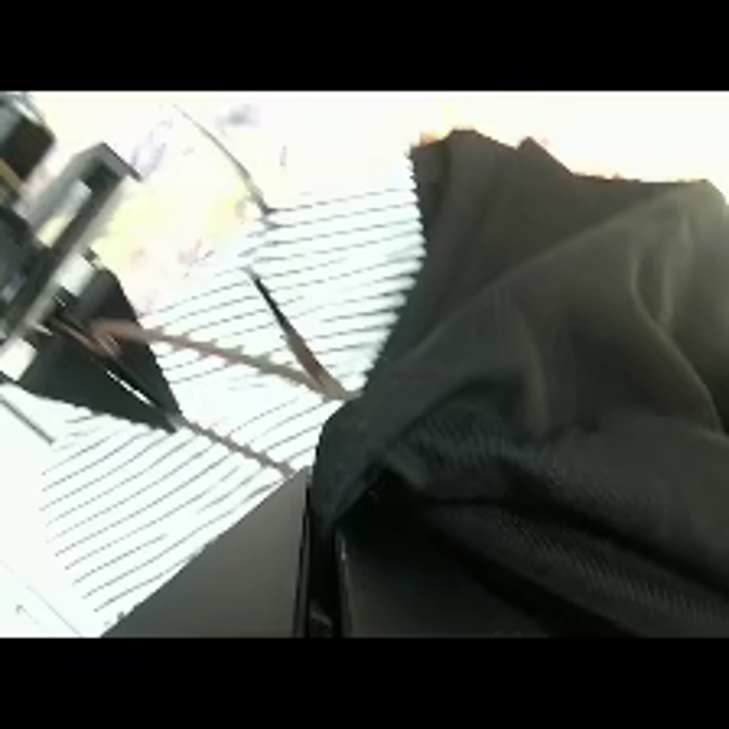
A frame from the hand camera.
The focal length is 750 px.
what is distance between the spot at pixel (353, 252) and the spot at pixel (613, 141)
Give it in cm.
Estimated: 15.1 cm.

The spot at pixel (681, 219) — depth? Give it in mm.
Roughly 364 mm.

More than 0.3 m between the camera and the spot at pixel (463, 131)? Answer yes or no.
yes

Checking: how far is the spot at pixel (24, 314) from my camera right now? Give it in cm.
The camera is 28.9 cm from the spot at pixel (24, 314).

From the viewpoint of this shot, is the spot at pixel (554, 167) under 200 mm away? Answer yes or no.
no

